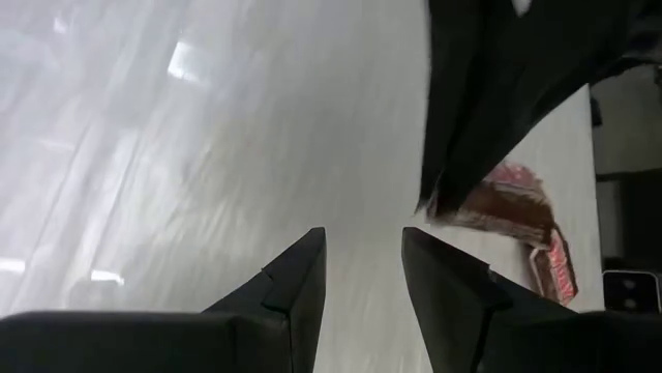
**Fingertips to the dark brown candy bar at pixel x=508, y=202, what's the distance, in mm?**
61 millimeters.

